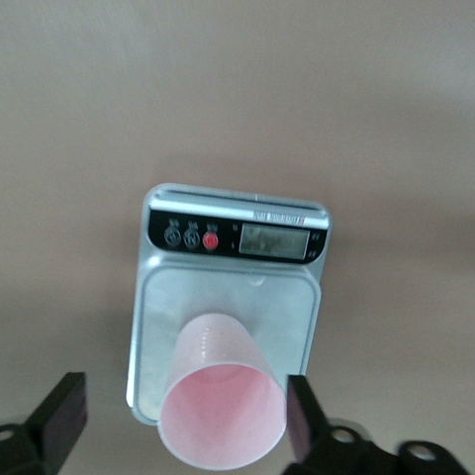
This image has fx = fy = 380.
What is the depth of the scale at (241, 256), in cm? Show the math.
Real size ~ 14.3 cm
Edge pixels: (134, 301), (314, 321)
Size in pixels = sqrt((314 - 134)**2 + (321 - 301)**2) = 181 px
Distance = focal length * real size / size in pixels = 380 * 14.3 / 181 = 30.0 cm
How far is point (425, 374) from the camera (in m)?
0.378
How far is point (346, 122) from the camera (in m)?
0.300
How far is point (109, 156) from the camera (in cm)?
28.9
